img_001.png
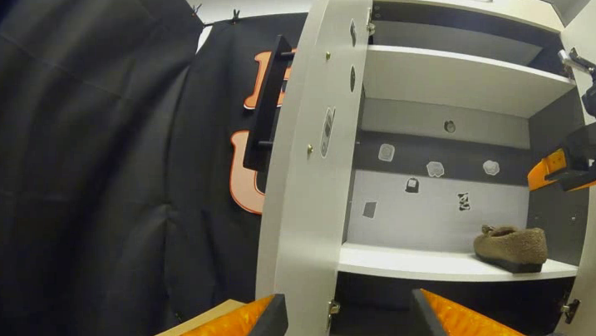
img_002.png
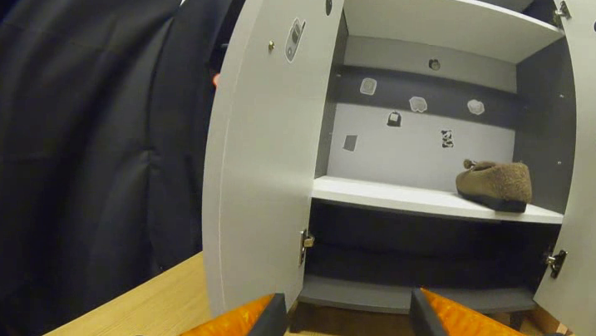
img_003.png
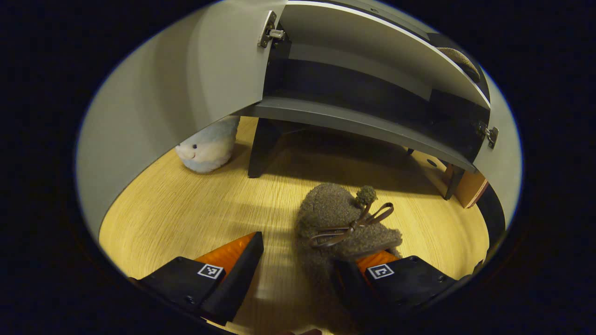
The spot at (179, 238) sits 13.1 cm from the camera.
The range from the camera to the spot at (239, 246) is 10.4 cm.
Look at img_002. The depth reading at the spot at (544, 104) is 44.1 cm.
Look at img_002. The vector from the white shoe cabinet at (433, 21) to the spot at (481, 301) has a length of 77.7 cm.
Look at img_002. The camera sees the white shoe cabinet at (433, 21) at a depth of 52.6 cm.
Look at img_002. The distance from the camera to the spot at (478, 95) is 63.7 cm.
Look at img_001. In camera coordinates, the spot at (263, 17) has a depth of 119.0 cm.
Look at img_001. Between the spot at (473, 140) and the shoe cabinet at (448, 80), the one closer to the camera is the shoe cabinet at (448, 80).
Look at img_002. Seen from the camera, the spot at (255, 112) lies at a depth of 22.7 cm.
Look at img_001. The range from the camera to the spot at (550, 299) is 34.4 cm.
